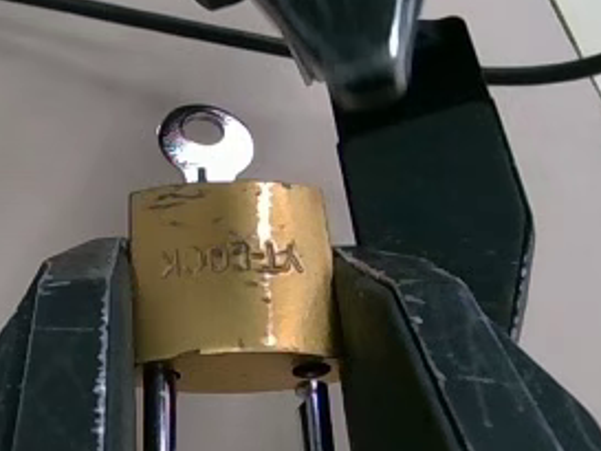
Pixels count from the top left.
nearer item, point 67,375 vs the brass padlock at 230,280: point 67,375
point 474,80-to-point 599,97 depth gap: 0.198 meters
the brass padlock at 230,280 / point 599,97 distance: 0.294 meters
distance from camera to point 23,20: 0.253 meters
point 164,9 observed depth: 0.282 meters
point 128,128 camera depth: 0.249 meters
